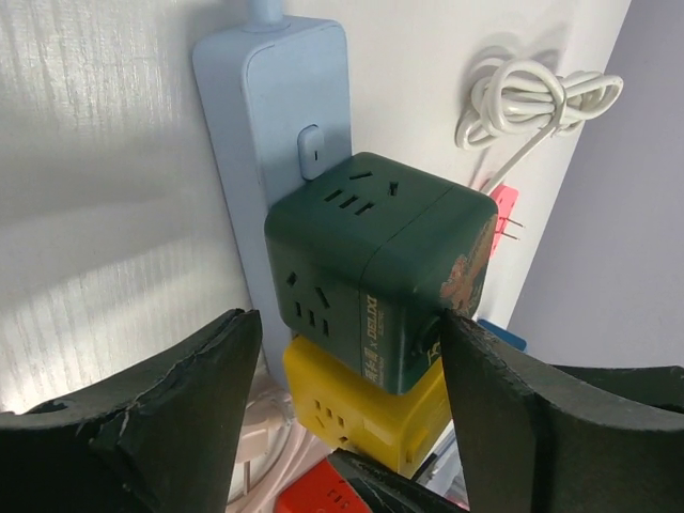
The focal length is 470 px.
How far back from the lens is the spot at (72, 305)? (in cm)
14.4 centimetres
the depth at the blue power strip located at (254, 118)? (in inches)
5.0 inches
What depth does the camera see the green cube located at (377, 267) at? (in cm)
12.4 centimetres
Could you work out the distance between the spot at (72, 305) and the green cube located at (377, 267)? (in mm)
95 millimetres
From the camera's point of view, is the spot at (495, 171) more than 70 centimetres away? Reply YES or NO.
NO
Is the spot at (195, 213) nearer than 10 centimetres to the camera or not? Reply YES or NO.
NO
